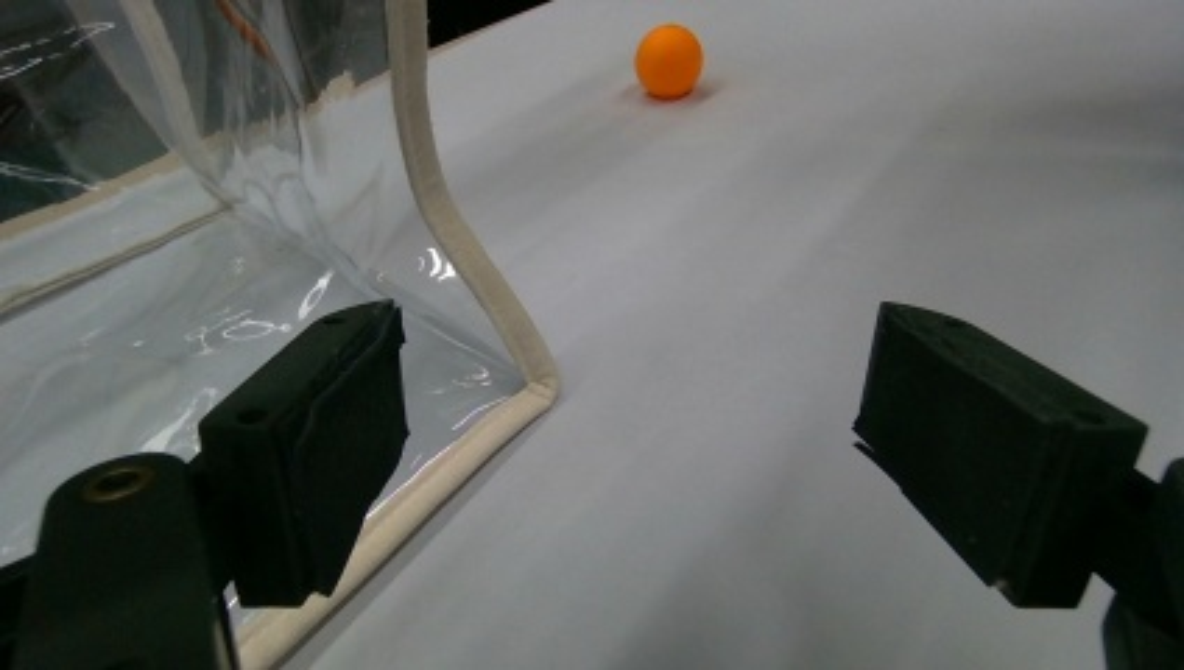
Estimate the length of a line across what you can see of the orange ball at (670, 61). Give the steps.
Real size ~ 3.9 cm
Edge pixels: (635, 61), (702, 61)
Apparent size = 702 - 635 = 67 px
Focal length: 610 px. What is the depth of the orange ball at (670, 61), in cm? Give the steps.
Distance = focal length * real size / apparent size = 610 * 3.9 / 67 = 35.5 cm
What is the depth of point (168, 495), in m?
0.062
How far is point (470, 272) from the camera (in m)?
0.180
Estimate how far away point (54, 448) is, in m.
0.201
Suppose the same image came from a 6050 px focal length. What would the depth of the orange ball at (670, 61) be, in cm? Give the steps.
Distance = focal length * real size / apparent size = 6050 * 3.9 / 67 = 352.2 cm
